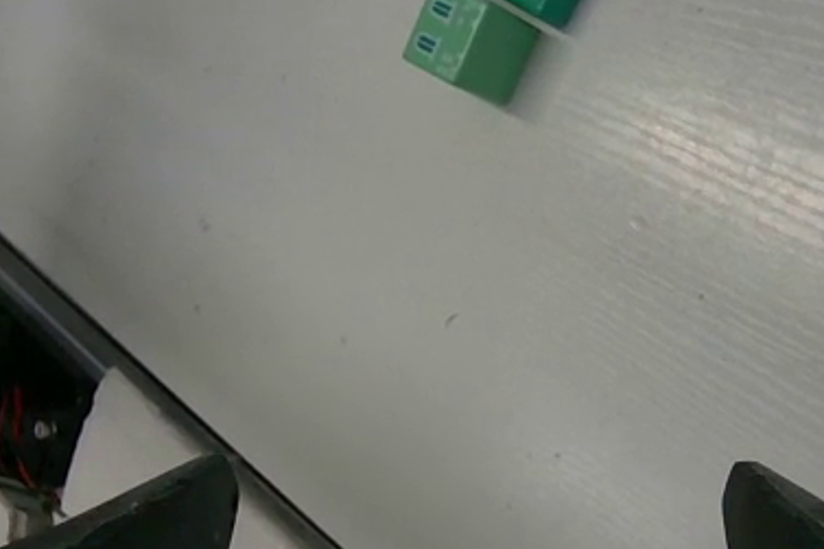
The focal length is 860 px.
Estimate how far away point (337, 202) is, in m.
0.361
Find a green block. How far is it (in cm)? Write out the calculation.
Position in the image: (473, 44)
Endpoints: (417, 18), (523, 66)
Apparent size = √((523 - 417)² + (66 - 18)²) = 116 px
Physical size ≈ 4.0 cm
Distance = focal length · physical size / apparent size = 860 · 4.0 / 116 = 29.7 cm
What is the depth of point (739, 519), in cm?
13.9
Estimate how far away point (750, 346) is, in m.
0.255
